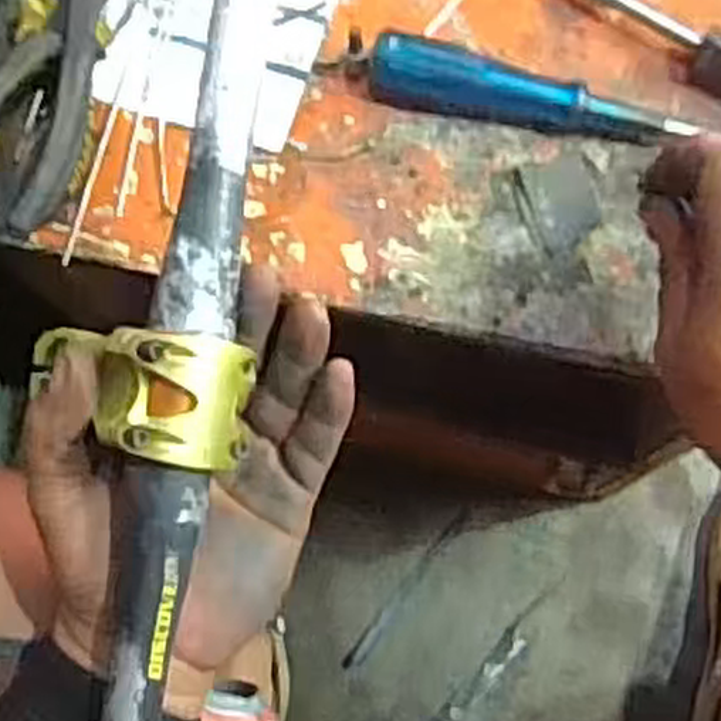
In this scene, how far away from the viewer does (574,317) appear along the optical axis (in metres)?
0.538

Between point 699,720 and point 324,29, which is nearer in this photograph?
point 324,29

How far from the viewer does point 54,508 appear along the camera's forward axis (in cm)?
39.2

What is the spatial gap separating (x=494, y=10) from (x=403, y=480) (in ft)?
1.655

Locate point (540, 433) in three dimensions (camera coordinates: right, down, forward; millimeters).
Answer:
(137, 57, 827)

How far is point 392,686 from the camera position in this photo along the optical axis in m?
0.956

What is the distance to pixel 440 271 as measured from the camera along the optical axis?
1.783ft

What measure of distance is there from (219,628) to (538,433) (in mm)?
454

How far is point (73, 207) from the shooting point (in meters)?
0.560

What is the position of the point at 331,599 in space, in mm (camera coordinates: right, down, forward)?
(-27, 220, 971)

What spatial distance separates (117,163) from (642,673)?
0.661 metres

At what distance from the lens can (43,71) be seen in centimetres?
54.7

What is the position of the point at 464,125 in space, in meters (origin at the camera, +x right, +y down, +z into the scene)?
(0.052, -0.114, 0.561)

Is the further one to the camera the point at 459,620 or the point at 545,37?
the point at 459,620

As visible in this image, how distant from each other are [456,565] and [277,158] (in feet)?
1.714

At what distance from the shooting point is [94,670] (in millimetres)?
403

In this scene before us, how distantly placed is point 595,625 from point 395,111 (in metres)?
0.570

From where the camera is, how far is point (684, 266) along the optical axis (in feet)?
1.417

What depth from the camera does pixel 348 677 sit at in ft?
3.137

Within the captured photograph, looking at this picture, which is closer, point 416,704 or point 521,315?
point 521,315

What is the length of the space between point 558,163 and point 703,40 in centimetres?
8.5
